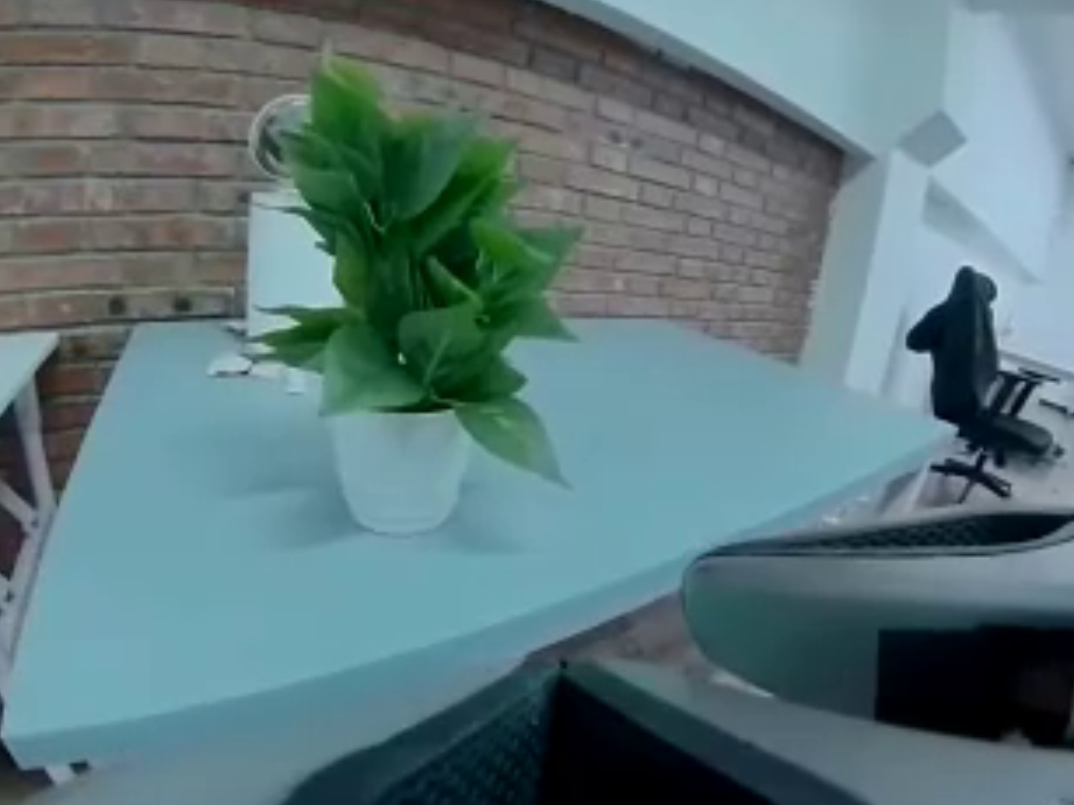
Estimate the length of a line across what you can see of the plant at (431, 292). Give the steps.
Real size ~ 16.0 cm
Edge pixels: (395, 413), (481, 128)
Size in pixels = sqrt((481 - 395)**2 + (413 - 128)**2) = 298 px
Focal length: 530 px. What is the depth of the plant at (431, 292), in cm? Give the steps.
Depth = focal length * real size / size in pixels = 530 * 16.0 / 298 = 28.5 cm
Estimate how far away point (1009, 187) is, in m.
2.554
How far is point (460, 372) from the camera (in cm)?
30.7
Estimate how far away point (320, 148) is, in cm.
26.1
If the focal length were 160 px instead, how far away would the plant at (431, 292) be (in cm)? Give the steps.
Depth = focal length * real size / size in pixels = 160 * 16.0 / 298 = 8.6 cm
